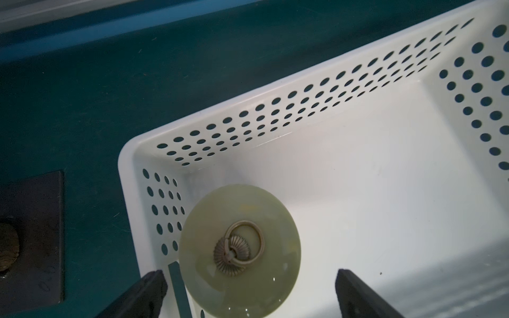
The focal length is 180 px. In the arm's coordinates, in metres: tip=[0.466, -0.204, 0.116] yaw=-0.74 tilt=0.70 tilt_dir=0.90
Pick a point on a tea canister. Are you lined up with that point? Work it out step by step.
Tea canister: pixel (240, 247)
Spot straight below the gripper: (251, 270)
Gap right in the picture ~ -0.007 m
Gap up in the picture ~ 0.012 m
Picture right, in the arm's axes = (cos(yaw), sin(yaw)) = (cos(-0.74), sin(-0.74)) = (0.738, -0.674)
Picture up, in the arm's axes = (-sin(yaw), cos(yaw)) = (0.674, 0.738)
Move = gap right * picture right + gap up * picture up = -0.007 * (0.738, -0.674) + 0.012 * (0.674, 0.738) = (0.003, 0.014) m
Target = tip + move = (0.466, -0.204) + (0.003, 0.014) = (0.469, -0.190) m
Distance to move = sqrt(0.003**2 + 0.014**2) = 0.014 m
Lined up (within 0.02 m)? 0.014 < 0.02, so yes
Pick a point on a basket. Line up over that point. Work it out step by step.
Basket: pixel (275, 109)
Spot straight below the gripper: (251, 270)
Gap right in the picture ~ 0.020 m
Gap up in the picture ~ 0.114 m
Picture right, in the arm's axes = (cos(yaw), sin(yaw)) = (cos(-0.74), sin(-0.74)) = (0.738, -0.674)
Picture up, in the arm's axes = (-sin(yaw), cos(yaw)) = (0.674, 0.738)
Move = gap right * picture right + gap up * picture up = 0.020 * (0.738, -0.674) + 0.114 * (0.674, 0.738) = (0.092, 0.071) m
Target = tip + move = (0.466, -0.204) + (0.092, 0.071) = (0.558, -0.133) m
Distance to move = sqrt(0.092**2 + 0.071**2) = 0.116 m
Lined up to begin with (within 0.02 m)? 0.116 >= 0.02, so no
